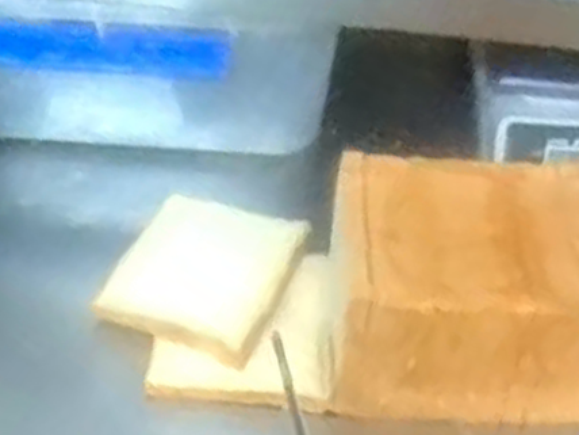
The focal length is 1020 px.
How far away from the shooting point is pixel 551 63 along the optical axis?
71.7 centimetres

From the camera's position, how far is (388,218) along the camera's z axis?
598 mm

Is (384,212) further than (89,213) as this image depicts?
No

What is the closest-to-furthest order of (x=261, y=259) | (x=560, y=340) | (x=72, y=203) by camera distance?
(x=560, y=340) < (x=261, y=259) < (x=72, y=203)

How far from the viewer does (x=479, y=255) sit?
1.919ft

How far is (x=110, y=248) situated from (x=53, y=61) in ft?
0.45

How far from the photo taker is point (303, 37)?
67.7 cm

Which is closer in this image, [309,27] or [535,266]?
[535,266]

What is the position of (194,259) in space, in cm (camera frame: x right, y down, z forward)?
(-6.3, 2.8, 66.5)

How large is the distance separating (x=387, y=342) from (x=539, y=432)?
0.410ft

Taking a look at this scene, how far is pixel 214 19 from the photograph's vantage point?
2.138ft

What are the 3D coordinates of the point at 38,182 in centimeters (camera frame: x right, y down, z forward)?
(-18.4, -2.6, 73.6)

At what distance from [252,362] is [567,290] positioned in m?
0.19

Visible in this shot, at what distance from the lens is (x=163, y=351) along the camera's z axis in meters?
0.63

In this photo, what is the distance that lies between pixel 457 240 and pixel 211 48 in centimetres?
20.8

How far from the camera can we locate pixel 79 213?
726 mm

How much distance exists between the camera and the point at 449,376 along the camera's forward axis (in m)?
0.60

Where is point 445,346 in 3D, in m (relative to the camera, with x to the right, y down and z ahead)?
(0.086, 0.071, 0.572)

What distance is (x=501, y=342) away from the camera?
0.57m

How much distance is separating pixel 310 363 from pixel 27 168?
0.26 meters

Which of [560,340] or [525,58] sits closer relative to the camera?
[560,340]

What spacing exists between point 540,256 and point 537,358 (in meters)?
0.06

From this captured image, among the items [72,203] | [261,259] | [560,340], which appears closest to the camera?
[560,340]
